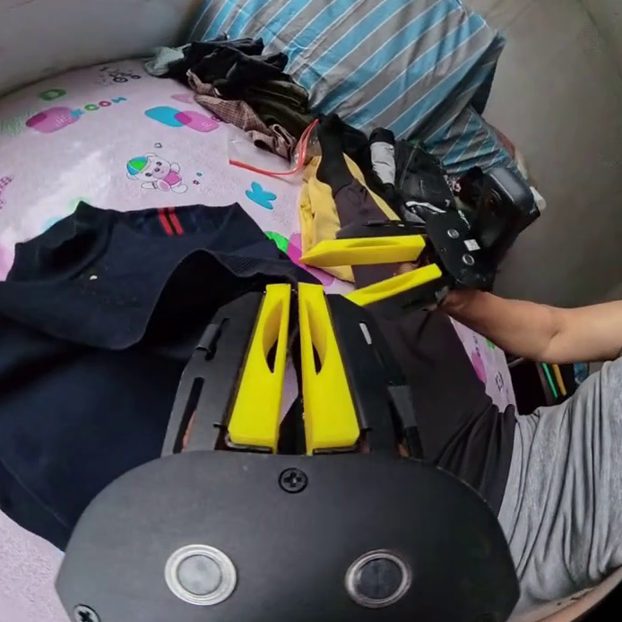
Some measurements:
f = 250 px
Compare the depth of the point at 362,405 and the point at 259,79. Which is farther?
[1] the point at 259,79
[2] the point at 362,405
1
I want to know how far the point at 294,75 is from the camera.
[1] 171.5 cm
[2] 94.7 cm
2
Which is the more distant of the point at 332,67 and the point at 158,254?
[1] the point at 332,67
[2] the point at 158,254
1
